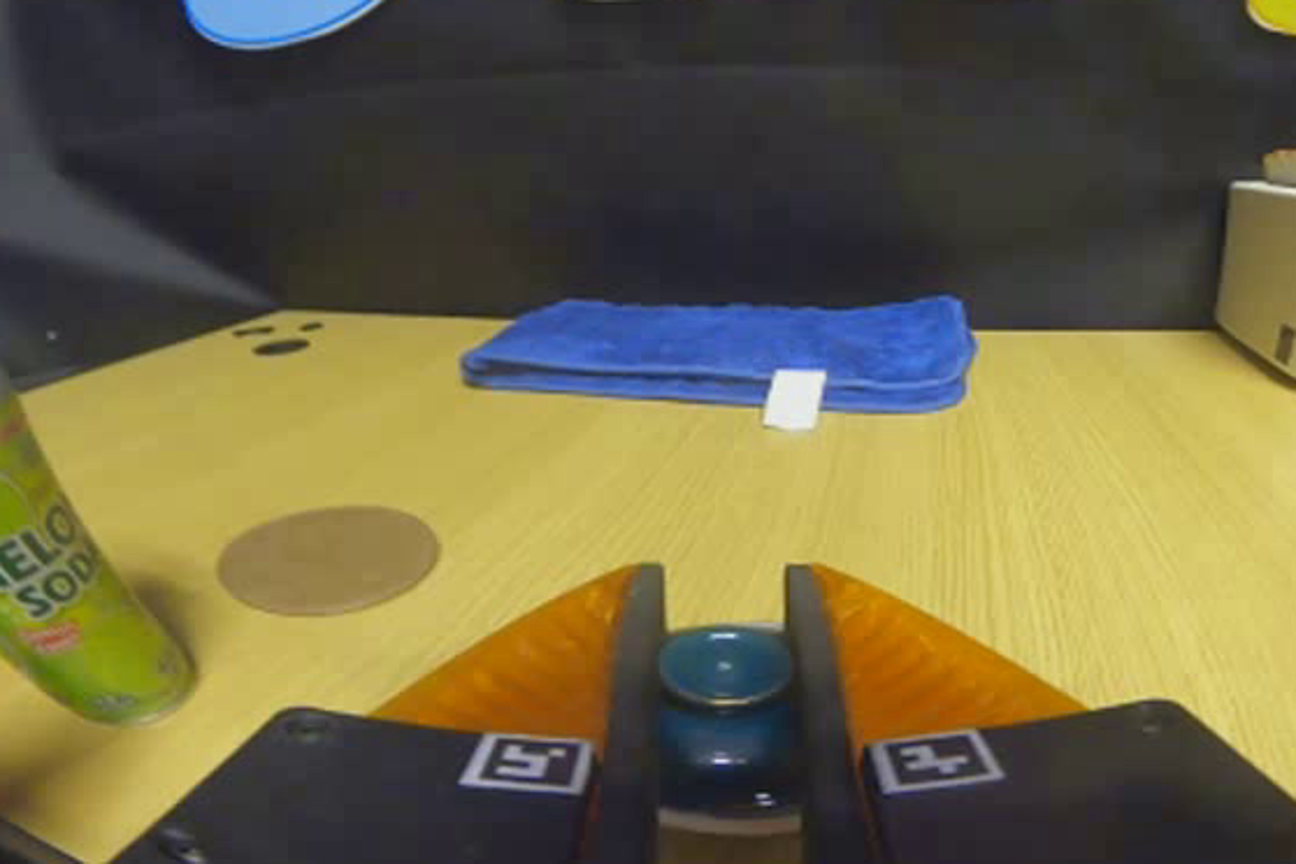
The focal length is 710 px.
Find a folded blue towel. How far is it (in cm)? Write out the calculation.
Location: (728, 349)
Opposite edges: (463, 371), (972, 361)
Size in the image = √((972 - 463)² + (371 - 361)²) = 509 px
Actual size ≈ 34.3 cm
Distance from the camera = focal length · actual size / size in the image = 710 · 34.3 / 509 = 47.8 cm
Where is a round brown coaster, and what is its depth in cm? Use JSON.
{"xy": [328, 556], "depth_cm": 24.8}
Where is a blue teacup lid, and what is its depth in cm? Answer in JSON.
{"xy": [721, 667], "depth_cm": 10.7}
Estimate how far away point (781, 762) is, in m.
0.090
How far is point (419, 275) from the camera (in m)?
0.604
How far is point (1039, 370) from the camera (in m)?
0.457
